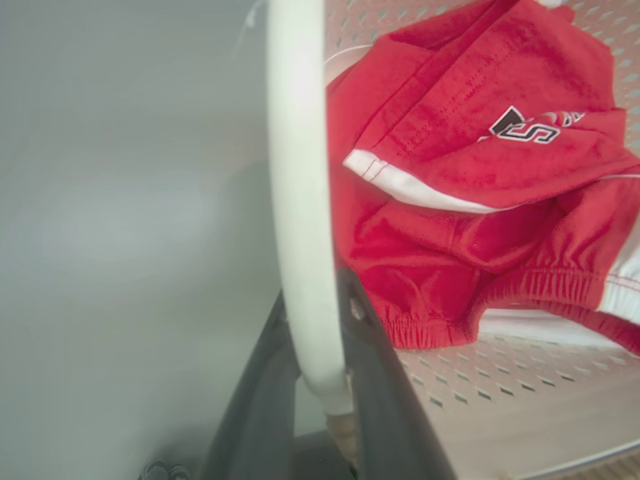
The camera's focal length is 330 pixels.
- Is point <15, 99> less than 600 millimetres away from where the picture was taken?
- yes
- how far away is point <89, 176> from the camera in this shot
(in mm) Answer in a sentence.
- In this image, the depth of point <89, 176> is roughly 319 millimetres.
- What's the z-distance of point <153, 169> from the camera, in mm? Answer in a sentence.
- From the viewpoint of this photo, point <153, 169> is 327 millimetres away.
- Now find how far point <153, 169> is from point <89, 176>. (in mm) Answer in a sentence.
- Between point <89, 176> and point <153, 169>, the distance is 60 millimetres.
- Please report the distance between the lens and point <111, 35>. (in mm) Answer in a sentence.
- Along the camera's viewing axis, point <111, 35> is 320 millimetres out.
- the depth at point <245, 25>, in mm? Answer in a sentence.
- The z-distance from the camera to point <245, 25> is 345 millimetres.
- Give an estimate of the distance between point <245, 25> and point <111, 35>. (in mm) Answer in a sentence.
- A straight line from point <245, 25> to point <111, 35> would be 129 millimetres long.
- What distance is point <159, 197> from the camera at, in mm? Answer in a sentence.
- The range from the camera to point <159, 197> is 330 millimetres.
